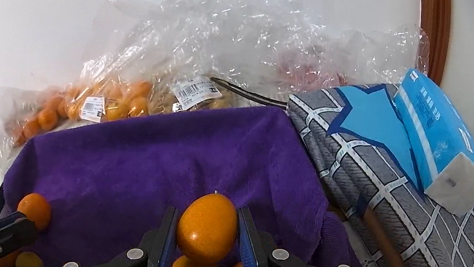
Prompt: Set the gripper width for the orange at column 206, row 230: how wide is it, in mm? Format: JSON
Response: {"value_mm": 30}

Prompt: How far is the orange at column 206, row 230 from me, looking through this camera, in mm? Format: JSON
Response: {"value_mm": 99}

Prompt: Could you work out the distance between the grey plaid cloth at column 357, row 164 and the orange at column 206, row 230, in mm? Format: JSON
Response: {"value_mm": 108}

